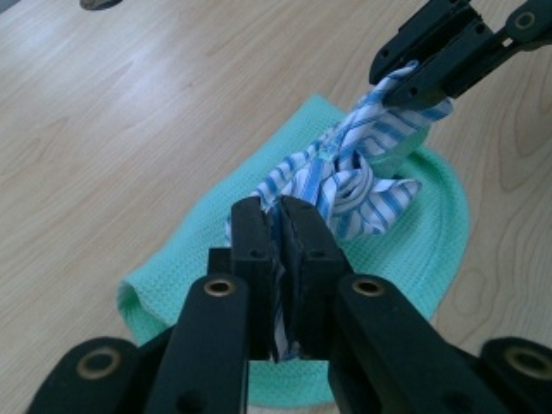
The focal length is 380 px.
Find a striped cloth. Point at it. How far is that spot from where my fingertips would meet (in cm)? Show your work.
Where the fingertips would meet: pixel (263, 232), depth ≈ 11.4 cm
Striped cloth: pixel (323, 175), depth ≈ 13.5 cm
Ahead = object depth − fingertip depth = 13.5 − 11.4 = 2.1 cm
Right of the fingertips ≈ 2.3 cm
Down from the fingertips ≈ -1.9 cm
Straight-line distance = √(ahead² + right² + down²) = √(2.1² + 2.3² + (-1.9)²) = 3.6 cm
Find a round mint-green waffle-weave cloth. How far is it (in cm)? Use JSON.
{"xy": [413, 256], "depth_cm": 18.7}
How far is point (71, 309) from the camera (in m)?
0.196
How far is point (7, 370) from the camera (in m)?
0.183
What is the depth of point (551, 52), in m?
0.249
